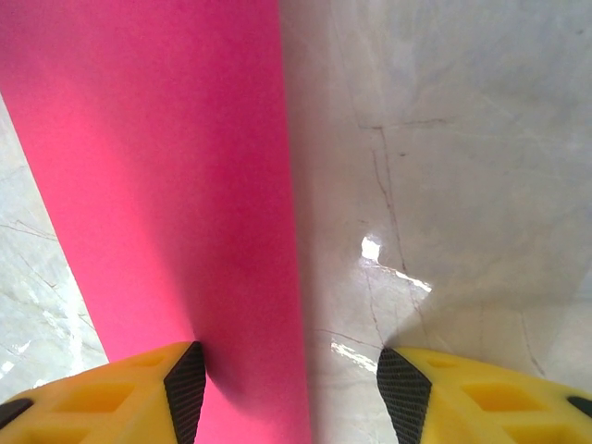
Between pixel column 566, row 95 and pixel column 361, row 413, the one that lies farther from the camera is pixel column 361, row 413.
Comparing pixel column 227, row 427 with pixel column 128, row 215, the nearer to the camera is pixel column 128, row 215.
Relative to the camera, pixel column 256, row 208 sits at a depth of 0.075 m.
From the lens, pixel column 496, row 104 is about 0.057 m away.
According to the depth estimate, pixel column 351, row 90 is 0.064 m from the camera.
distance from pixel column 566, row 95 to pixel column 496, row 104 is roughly 0.009 m
